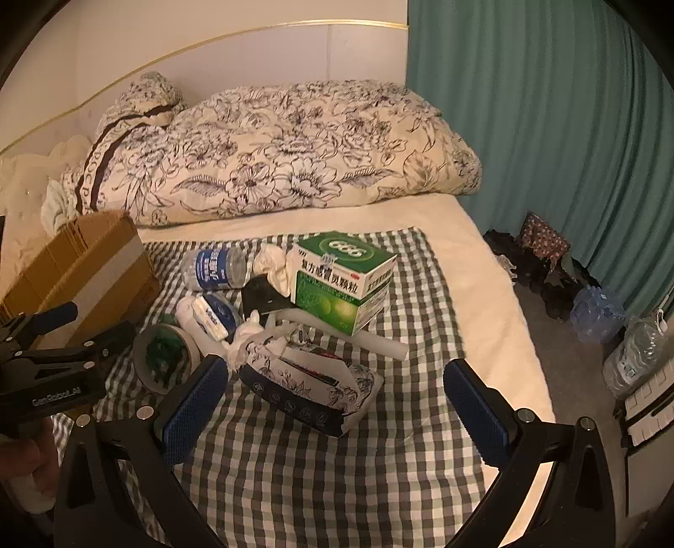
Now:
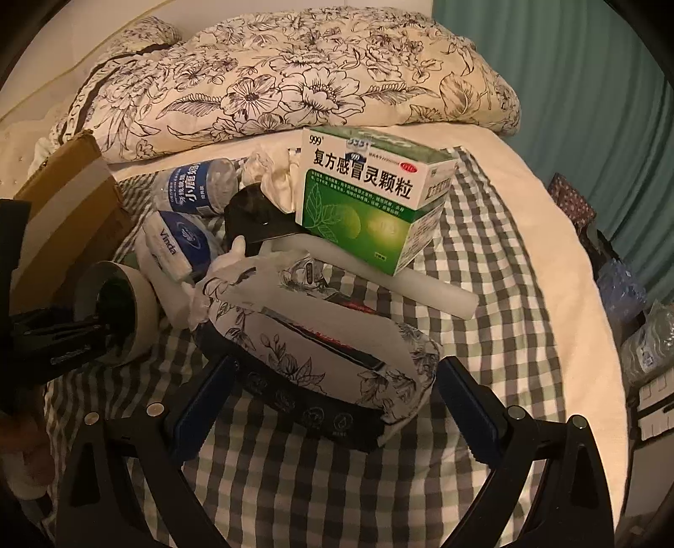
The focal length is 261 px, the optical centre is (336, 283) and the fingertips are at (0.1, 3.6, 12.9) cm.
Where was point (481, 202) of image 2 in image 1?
[423, 275]
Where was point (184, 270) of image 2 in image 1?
[223, 334]
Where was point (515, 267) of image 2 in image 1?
[440, 323]
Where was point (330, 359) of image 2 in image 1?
[313, 381]
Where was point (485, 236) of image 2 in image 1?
[423, 302]
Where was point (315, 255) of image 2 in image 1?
[305, 322]
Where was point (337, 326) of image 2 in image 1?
[316, 365]
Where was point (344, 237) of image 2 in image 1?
[321, 313]
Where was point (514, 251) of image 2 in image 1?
[442, 312]
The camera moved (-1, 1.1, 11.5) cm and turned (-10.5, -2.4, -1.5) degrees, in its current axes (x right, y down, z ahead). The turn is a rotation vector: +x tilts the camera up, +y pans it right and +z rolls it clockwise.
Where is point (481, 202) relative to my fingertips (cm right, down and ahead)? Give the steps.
Match in image 1: (423, 275)
Lens distortion: too large to triangulate
Depth ≈ 23.1 cm
Right of the camera ≈ 15.0 cm
Down from the camera ≈ -8.3 cm
Offset = (right, down, depth) − fingertips = (15.0, -8.3, 23.1) − (0.1, 3.6, 12.9) = (14.9, -11.9, 10.2) cm
If I closed now, would that point be between the fingertips? no
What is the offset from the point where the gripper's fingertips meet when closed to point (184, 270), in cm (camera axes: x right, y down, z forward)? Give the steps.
Match in image 1: (223, 334)
Lens distortion: too large to triangulate
Depth ≈ 15.0 cm
Right of the camera ≈ -10.0 cm
Down from the camera ≈ -0.9 cm
Offset = (right, down, depth) − fingertips = (-10.0, -0.9, 15.0) − (0.1, 3.6, 12.9) = (-10.1, -4.5, 2.1) cm
If I closed now, would that point be between the fingertips? no
